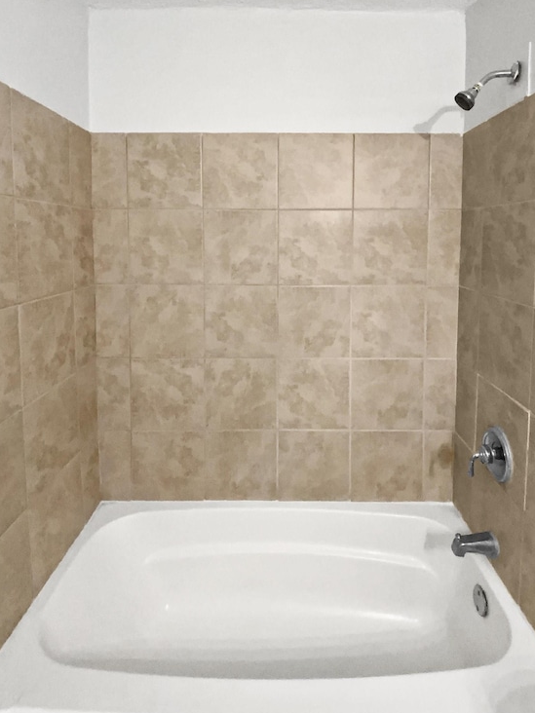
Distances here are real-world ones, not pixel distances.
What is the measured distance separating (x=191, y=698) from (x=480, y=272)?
133 cm

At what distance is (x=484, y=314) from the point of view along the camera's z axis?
1724 millimetres

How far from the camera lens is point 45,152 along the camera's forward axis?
1.58m

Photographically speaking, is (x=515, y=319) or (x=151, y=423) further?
(x=151, y=423)

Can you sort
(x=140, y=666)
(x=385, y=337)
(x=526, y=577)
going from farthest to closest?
1. (x=385, y=337)
2. (x=140, y=666)
3. (x=526, y=577)

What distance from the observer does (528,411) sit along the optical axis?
1.41 metres

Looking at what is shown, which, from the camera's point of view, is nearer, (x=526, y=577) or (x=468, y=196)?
(x=526, y=577)

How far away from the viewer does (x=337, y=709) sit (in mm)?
1203

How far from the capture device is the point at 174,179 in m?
1.95

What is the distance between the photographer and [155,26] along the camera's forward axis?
1.88m

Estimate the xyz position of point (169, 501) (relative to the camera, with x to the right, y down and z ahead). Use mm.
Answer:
(-341, 501, 2108)

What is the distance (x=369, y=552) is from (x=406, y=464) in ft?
1.05

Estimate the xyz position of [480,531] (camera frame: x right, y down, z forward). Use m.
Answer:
(0.62, 0.51, 1.76)

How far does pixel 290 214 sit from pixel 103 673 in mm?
1373

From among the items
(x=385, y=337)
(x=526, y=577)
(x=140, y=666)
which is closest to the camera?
(x=526, y=577)

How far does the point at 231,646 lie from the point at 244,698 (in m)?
0.62

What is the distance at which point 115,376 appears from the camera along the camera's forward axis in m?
2.05

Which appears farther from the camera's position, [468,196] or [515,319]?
[468,196]

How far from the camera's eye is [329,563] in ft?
6.55

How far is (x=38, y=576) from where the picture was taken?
5.19ft

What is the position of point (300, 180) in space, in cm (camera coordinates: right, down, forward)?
(11, -57, 193)

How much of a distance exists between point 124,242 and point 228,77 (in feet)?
2.03

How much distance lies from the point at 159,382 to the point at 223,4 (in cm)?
121
